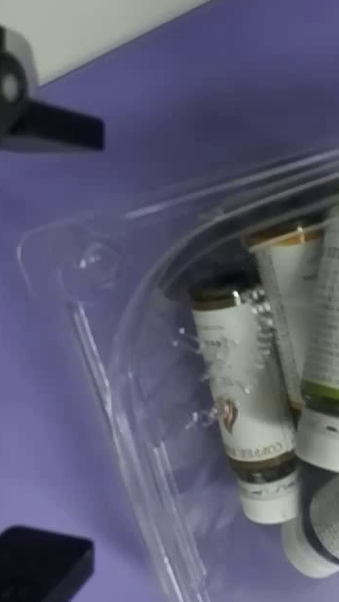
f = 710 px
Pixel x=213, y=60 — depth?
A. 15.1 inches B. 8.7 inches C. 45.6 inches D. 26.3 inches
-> B
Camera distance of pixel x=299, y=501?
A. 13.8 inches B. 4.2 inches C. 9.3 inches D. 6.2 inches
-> C
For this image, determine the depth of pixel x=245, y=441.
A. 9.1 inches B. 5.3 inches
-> A
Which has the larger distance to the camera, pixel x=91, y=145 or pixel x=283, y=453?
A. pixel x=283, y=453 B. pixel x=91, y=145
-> A
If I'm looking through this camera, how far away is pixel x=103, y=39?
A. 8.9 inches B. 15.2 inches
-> A
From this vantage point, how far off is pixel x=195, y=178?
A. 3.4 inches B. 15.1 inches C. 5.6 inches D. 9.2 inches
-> D
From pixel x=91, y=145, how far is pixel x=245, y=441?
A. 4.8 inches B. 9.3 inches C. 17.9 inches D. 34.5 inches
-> A
